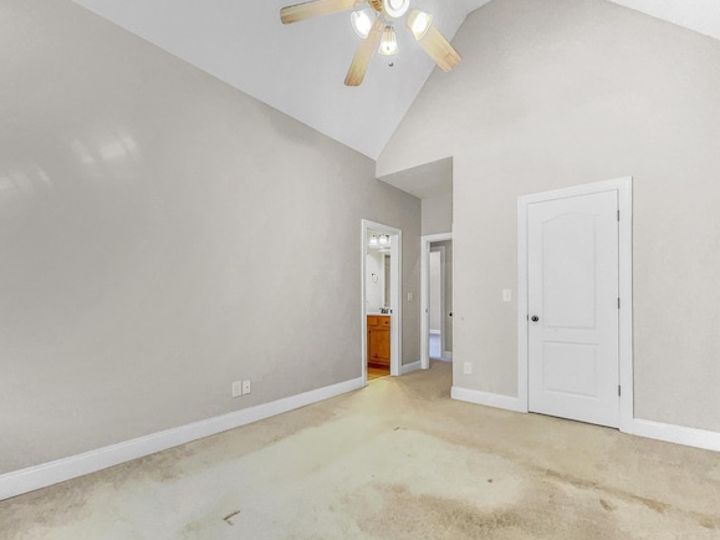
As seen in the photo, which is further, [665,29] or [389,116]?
[389,116]

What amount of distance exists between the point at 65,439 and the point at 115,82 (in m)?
2.39

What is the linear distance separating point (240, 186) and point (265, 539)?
2.65 meters

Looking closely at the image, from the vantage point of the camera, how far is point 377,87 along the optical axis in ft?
13.3

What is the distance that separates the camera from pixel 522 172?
3.70 m

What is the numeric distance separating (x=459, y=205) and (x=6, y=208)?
376 centimetres

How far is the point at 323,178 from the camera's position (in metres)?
4.10

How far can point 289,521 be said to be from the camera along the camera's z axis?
1844mm

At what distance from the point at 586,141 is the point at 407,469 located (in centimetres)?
317

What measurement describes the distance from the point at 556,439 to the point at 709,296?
1.58m

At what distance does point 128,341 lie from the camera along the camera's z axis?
2.55 m

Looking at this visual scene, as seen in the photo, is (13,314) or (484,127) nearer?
(13,314)

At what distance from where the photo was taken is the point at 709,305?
111 inches

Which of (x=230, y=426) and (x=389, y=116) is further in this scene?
(x=389, y=116)

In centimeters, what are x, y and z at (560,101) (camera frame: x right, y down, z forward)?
(188, -159, 350)

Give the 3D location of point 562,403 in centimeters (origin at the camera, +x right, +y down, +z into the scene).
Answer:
(188, 125, 343)

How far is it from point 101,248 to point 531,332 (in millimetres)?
3712

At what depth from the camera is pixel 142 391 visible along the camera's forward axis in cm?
260

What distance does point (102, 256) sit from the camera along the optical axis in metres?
2.44

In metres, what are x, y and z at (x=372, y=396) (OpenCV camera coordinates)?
(0.14, 1.43, 4.13)

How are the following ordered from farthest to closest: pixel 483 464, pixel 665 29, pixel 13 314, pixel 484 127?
pixel 484 127, pixel 665 29, pixel 483 464, pixel 13 314

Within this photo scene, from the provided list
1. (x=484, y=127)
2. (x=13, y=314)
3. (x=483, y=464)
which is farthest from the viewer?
(x=484, y=127)

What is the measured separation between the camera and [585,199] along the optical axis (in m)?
3.36
